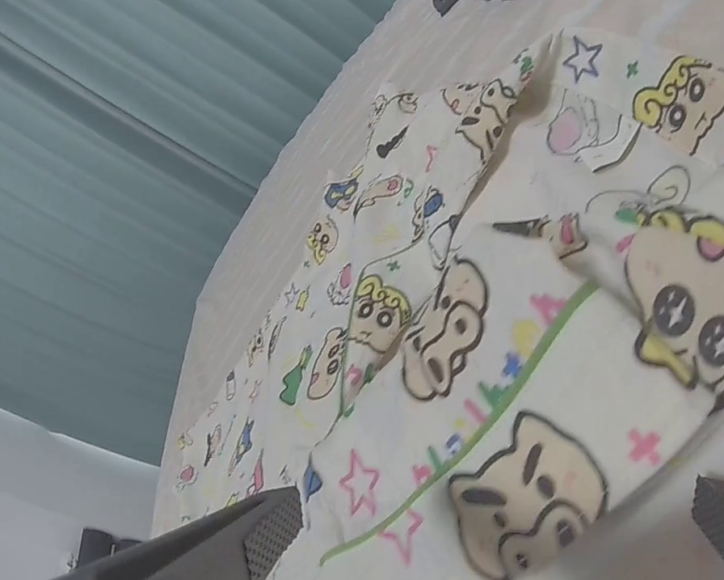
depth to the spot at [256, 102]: 57.9 inches
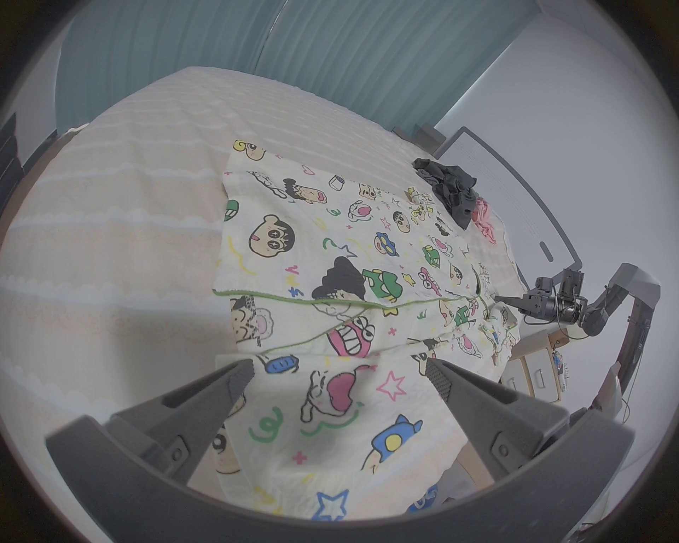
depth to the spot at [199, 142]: 7.8 inches
